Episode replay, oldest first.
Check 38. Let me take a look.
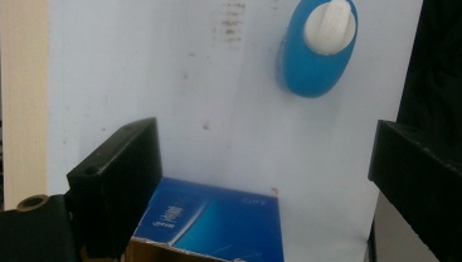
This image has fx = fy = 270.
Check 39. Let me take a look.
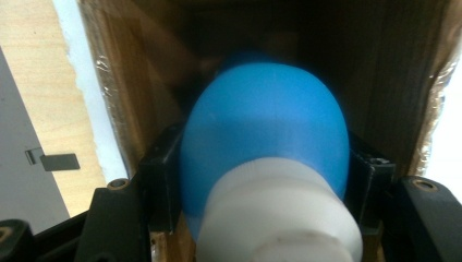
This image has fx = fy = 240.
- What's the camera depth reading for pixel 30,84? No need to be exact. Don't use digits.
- twenty-six centimetres
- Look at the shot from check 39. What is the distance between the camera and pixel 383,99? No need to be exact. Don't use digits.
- ten centimetres
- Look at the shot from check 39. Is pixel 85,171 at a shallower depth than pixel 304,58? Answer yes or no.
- no
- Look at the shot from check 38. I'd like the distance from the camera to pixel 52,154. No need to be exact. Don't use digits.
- forty-three centimetres
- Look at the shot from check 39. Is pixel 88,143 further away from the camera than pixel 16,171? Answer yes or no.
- no
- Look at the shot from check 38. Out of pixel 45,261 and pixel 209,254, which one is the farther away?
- pixel 209,254
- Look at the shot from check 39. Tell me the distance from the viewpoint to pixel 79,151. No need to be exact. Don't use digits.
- twenty-nine centimetres
